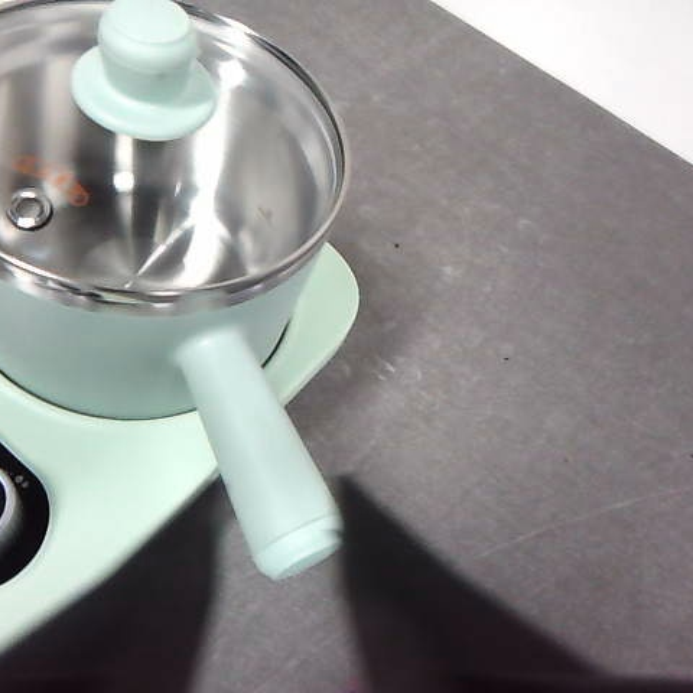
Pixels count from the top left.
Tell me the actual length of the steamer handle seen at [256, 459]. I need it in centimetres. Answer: ~8.4 centimetres
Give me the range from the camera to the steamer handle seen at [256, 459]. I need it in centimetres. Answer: ~20.8 centimetres
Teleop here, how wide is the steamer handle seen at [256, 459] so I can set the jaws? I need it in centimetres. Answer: ~3.0 centimetres
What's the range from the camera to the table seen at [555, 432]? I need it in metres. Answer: ~0.388 metres
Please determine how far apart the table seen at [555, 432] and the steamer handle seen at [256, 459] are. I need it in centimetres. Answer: ~24.9 centimetres
